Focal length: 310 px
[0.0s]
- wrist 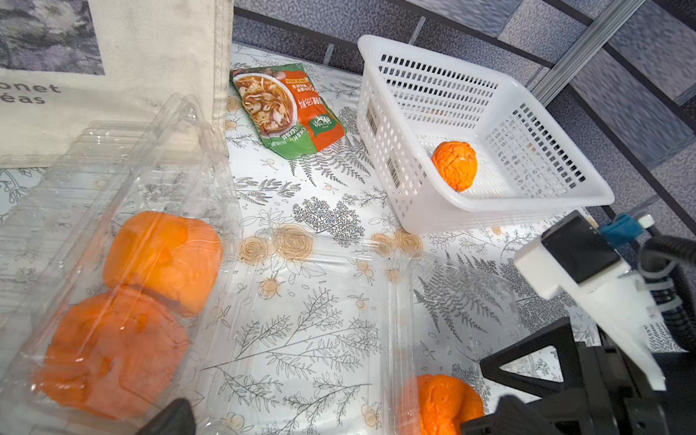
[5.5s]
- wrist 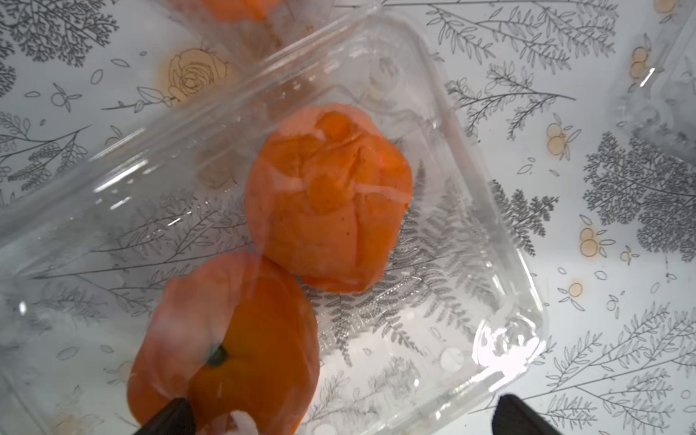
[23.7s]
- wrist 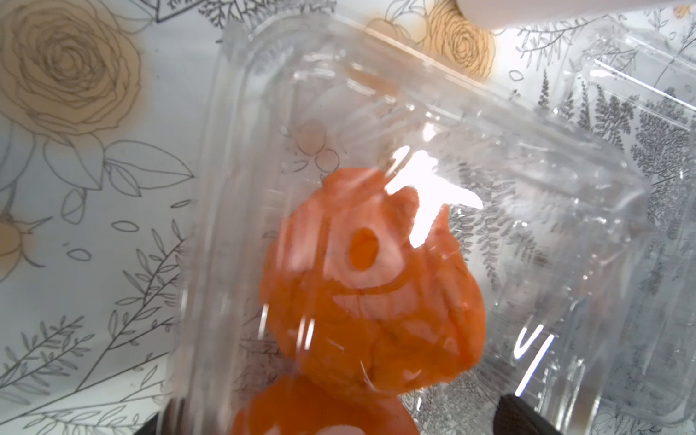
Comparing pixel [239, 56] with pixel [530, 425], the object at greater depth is pixel [239, 56].
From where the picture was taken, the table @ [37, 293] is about 9.3cm away.
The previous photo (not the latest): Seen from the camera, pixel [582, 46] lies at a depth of 17.6cm.
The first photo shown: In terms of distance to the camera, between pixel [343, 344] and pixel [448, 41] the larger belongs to pixel [448, 41].
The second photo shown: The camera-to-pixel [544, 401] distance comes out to 18.4cm.
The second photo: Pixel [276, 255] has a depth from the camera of 11.9cm.
